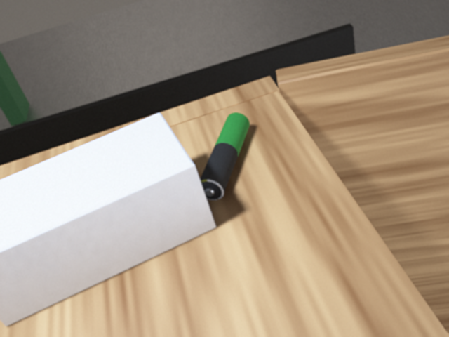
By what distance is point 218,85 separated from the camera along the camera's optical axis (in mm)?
1189

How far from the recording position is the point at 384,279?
6.11 inches

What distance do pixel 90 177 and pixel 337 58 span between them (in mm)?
144

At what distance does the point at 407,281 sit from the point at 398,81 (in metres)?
0.13

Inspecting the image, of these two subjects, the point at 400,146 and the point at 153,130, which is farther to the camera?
the point at 400,146

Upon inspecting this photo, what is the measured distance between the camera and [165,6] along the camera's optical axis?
432.1cm

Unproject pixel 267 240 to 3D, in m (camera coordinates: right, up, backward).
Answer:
(0.015, -0.025, -0.178)

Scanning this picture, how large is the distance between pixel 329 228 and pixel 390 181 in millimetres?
133

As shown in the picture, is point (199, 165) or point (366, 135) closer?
point (199, 165)

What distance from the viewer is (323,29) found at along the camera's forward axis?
3352mm

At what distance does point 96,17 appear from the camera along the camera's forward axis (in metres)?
4.51

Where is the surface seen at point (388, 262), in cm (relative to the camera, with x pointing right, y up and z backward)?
(5.0, -2.9, -16.0)

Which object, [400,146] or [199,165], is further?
[400,146]

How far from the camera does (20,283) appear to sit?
0.550 feet

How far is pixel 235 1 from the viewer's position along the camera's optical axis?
4.07 meters

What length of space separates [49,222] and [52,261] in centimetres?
1.4

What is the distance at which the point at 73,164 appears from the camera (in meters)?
0.18
